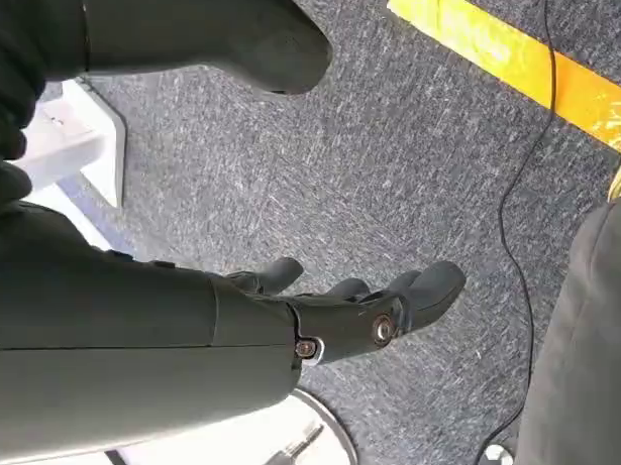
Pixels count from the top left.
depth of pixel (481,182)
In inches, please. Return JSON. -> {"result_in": 31.8}
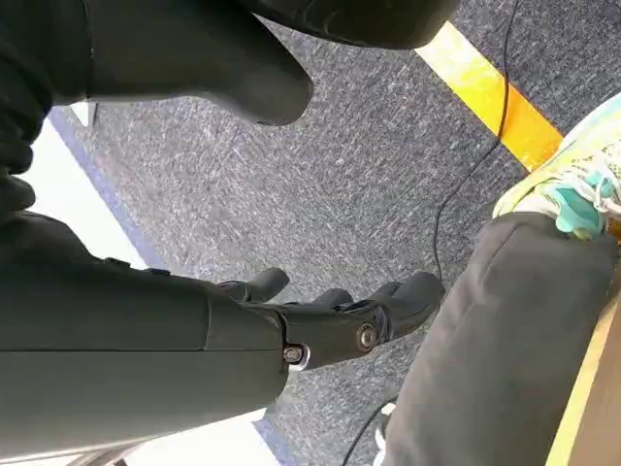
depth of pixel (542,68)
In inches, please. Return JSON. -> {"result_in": 27.6}
